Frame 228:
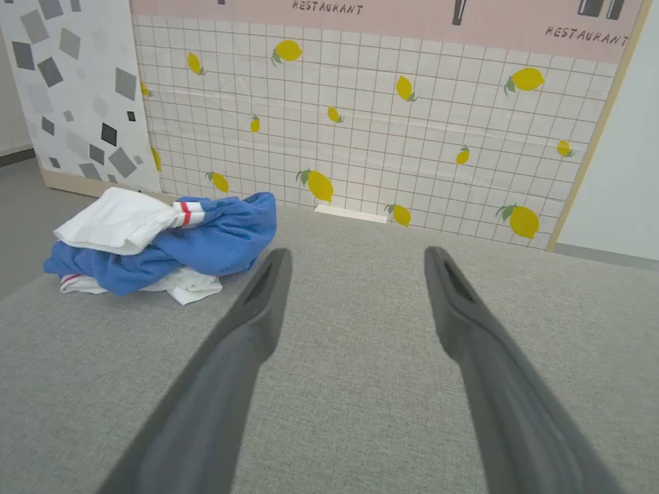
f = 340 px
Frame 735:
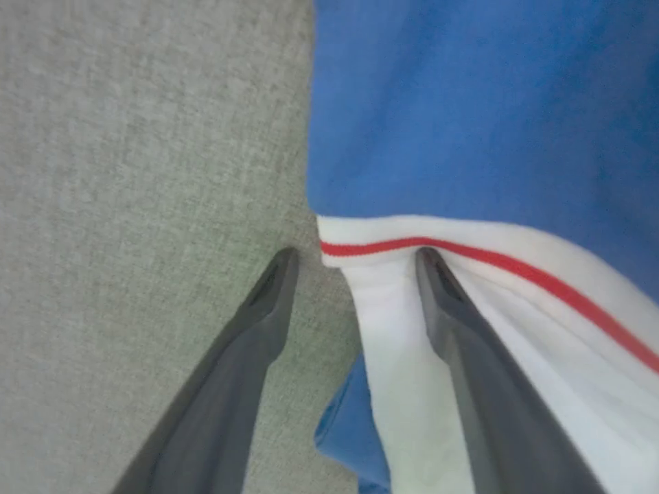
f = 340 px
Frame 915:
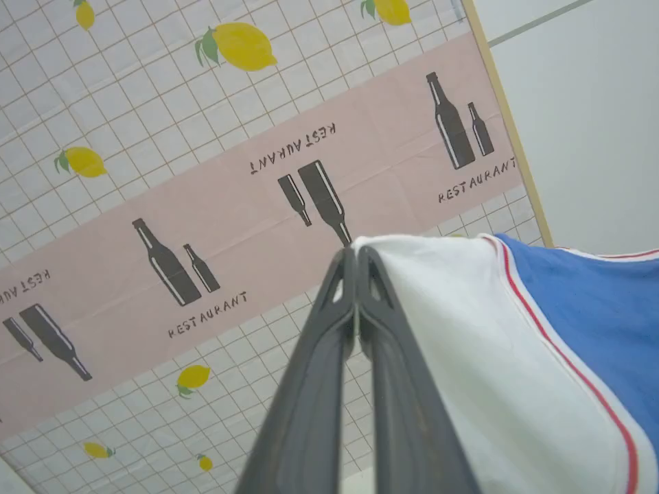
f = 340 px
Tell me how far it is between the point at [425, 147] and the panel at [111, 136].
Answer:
about 0.553 m
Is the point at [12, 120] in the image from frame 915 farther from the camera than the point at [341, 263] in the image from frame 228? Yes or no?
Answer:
yes
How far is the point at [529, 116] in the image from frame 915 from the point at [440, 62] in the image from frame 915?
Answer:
about 0.330 m
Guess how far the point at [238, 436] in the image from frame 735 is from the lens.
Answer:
about 0.066 m
